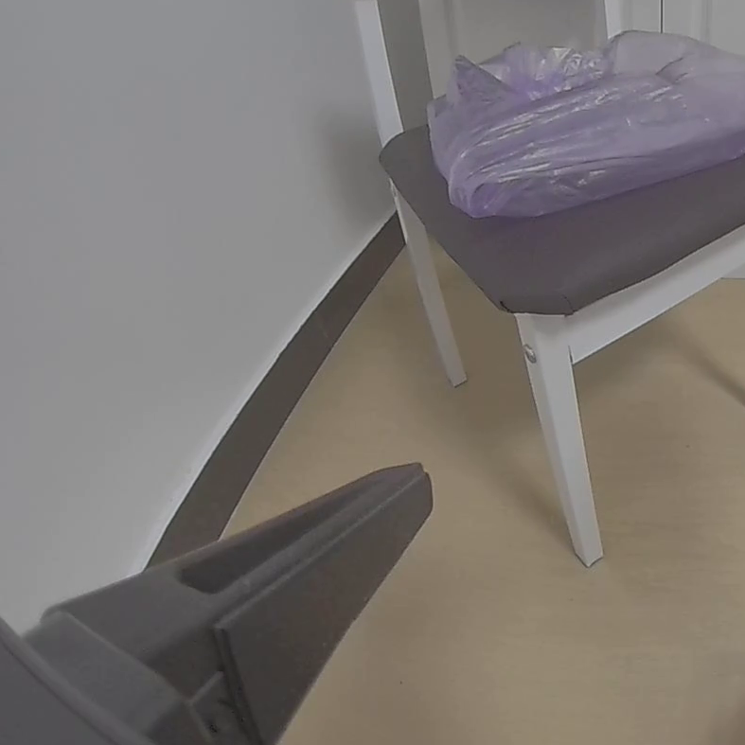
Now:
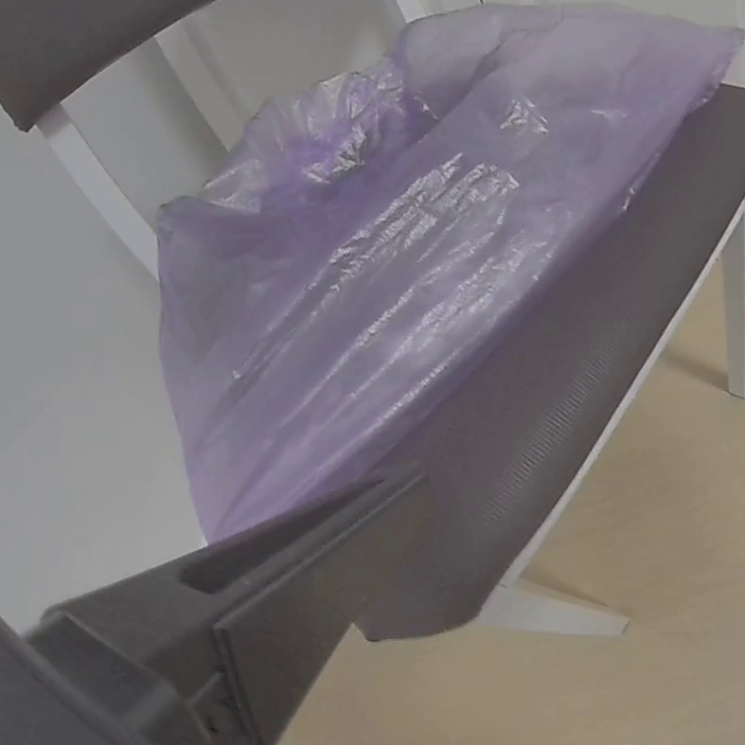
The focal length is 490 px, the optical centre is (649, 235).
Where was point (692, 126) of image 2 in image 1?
out of view
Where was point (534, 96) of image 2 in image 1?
[701, 79]
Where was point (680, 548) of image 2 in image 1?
[668, 515]
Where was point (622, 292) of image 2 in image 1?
[719, 193]
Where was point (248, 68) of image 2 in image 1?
[476, 33]
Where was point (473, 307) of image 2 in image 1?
[646, 144]
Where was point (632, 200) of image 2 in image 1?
[739, 157]
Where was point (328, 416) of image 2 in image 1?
[557, 155]
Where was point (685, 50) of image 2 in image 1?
out of view
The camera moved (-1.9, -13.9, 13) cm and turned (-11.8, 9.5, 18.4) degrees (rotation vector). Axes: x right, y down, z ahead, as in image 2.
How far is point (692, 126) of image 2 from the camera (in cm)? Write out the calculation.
In image 1: out of view, so can't triangulate
Depth by eye ≈ 30.9 cm
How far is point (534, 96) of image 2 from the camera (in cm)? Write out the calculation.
In image 1: (701, 79)
Lens distortion: small
Corrected for the turn = (701, 79) rotated by (11.8, -9.5, -18.4) degrees = (547, -37)
Parallax in y = -37 - 96 = -133 px
Pixels from centre = -37 - 235 = -272 px
Depth = (focal length × move down - pixels from centre × move ahead) / parallax = (490 × (-13.9) - (-272) × 13) / (-133) = (-6811 - (-3536)) / (-133) = -3275 / (-133) = 24.6 cm
